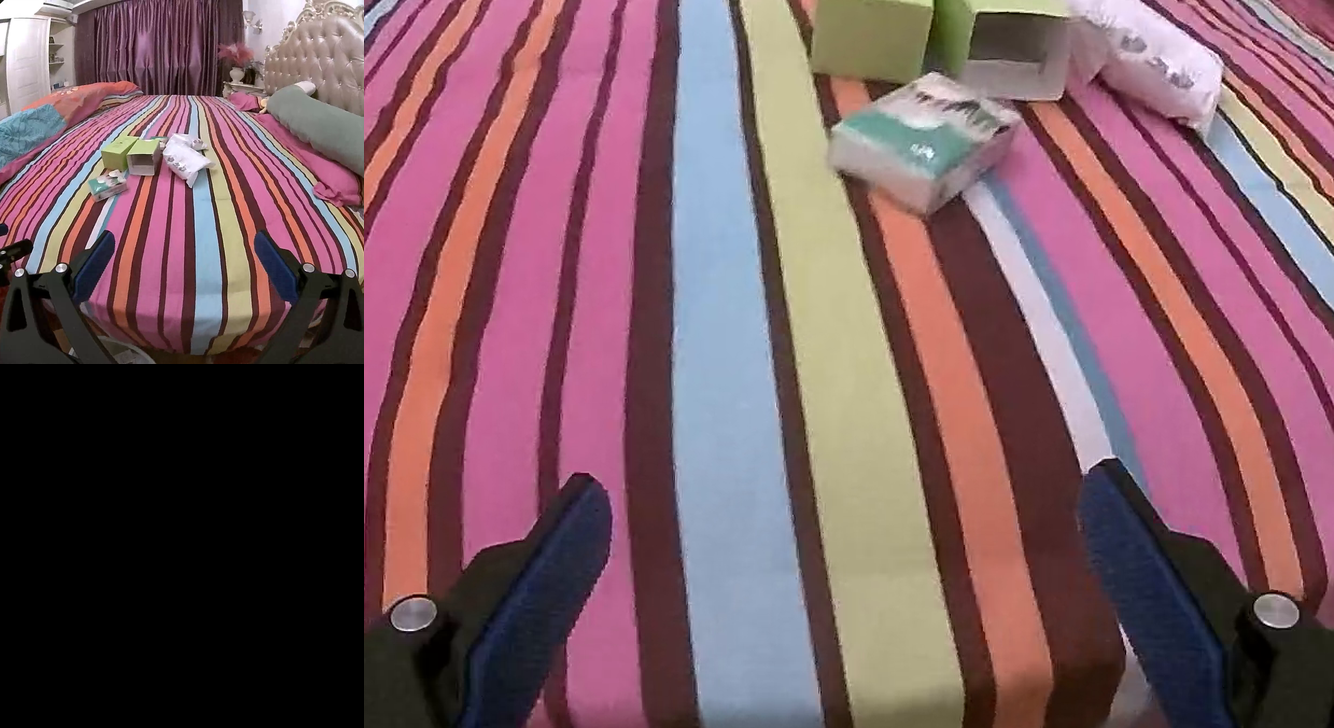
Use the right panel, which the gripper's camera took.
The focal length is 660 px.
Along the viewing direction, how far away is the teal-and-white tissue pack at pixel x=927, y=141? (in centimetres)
25.2 centimetres
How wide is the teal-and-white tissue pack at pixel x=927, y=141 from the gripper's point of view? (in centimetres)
5.5 centimetres
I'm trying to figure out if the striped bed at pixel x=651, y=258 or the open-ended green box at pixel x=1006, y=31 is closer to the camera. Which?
the striped bed
